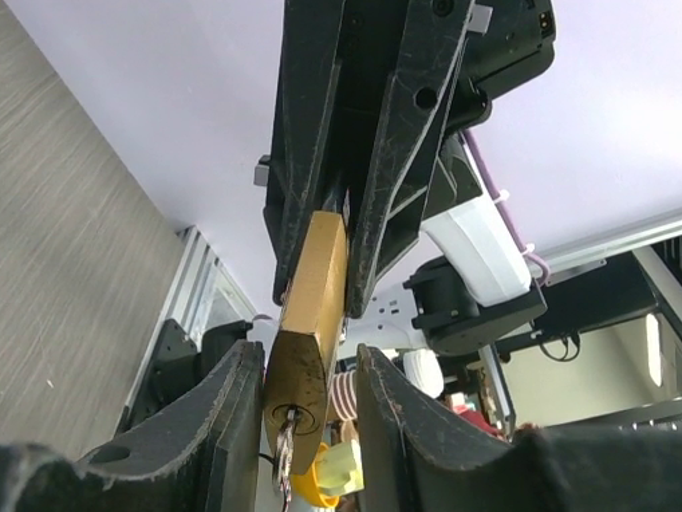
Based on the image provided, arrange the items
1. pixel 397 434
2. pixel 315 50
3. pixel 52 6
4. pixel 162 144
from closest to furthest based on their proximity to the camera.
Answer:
pixel 397 434 < pixel 315 50 < pixel 52 6 < pixel 162 144

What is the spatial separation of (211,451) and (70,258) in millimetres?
585

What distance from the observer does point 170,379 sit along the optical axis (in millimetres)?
626

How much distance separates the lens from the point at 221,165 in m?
0.813

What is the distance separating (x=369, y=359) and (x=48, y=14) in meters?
0.739

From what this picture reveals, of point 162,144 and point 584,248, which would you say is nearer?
point 162,144

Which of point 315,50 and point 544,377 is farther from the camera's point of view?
point 544,377

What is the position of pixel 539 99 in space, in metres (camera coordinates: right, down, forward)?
(0.275, -0.216, 0.749)

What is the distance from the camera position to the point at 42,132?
0.608 metres

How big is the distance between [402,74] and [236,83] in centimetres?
59.5

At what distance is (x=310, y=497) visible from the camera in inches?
34.37

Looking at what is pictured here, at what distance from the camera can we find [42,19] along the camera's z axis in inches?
26.11

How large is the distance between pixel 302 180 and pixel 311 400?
0.085 m

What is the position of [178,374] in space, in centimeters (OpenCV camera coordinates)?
(-19.7, 14.4, 62.5)

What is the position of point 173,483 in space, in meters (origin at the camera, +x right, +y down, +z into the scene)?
(-0.017, 0.023, 0.052)

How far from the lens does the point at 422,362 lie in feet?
3.032

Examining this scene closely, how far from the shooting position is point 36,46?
656 millimetres

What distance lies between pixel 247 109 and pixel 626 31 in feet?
1.668

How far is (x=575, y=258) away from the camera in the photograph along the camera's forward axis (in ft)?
2.970

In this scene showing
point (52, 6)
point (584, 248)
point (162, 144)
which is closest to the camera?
point (52, 6)

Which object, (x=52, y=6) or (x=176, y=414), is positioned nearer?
(x=176, y=414)

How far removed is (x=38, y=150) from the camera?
590 millimetres

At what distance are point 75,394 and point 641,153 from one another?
0.827 m
